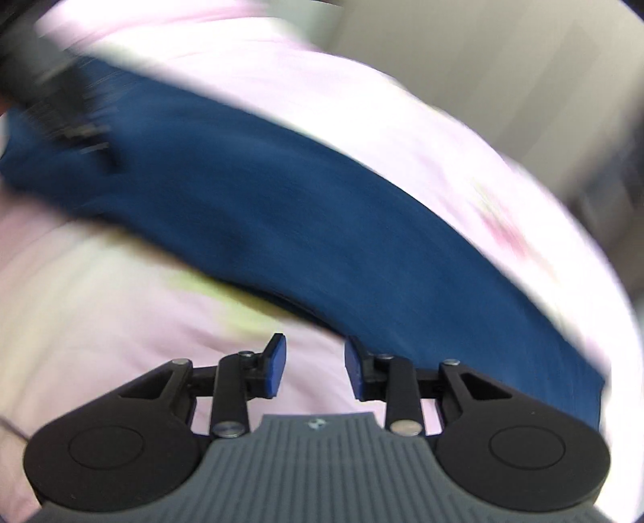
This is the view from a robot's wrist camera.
Query: depth from camera for the spot at pixel (401, 354)
(in mm)
Result: 214 mm
Query: depth from camera for the pants at (281, 209)
(in mm)
Result: 246 mm
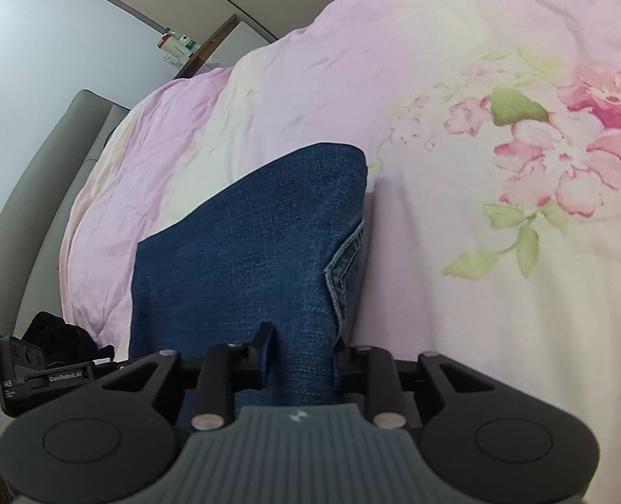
Query: depth from camera for the black glove at (60, 328)
(in mm)
Result: 452 mm
Query: depth from camera for the jeans at (262, 237)
(in mm)
Result: 163 mm
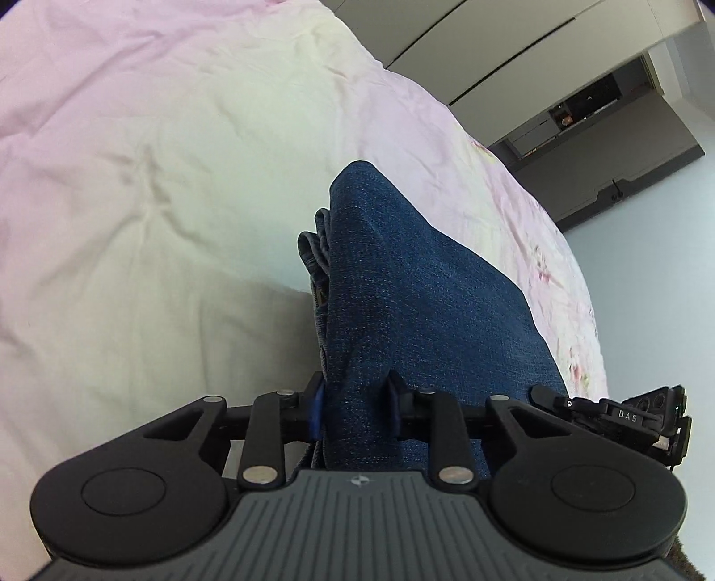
Query: depth from camera for the pink bedspread at (133, 188)
(in mm)
Result: 185 mm
Query: depth from camera for the dark blue jeans at (415, 304)
(in mm)
Result: 160 mm
